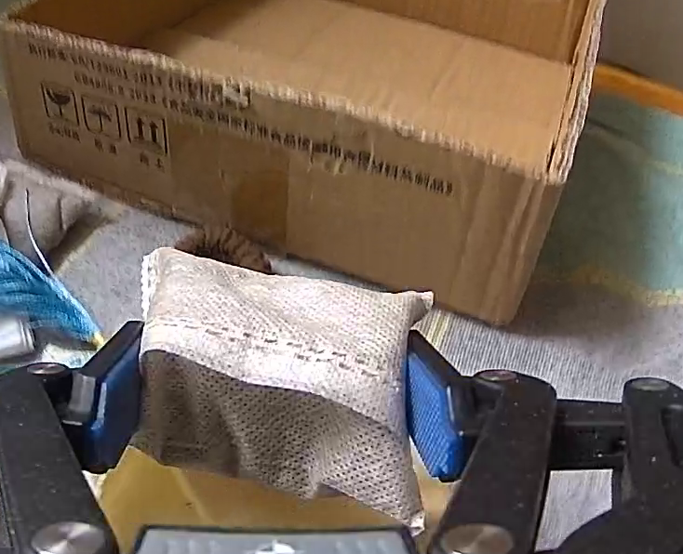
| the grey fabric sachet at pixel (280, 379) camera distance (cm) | 12 |
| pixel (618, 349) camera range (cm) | 28 |
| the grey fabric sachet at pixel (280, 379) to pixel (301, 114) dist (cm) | 14 |
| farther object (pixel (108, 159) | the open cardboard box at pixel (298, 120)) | pixel (108, 159) |
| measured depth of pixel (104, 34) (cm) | 35 |
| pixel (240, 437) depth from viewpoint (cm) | 13 |
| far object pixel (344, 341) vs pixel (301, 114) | pixel (301, 114) |
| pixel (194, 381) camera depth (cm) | 12 |
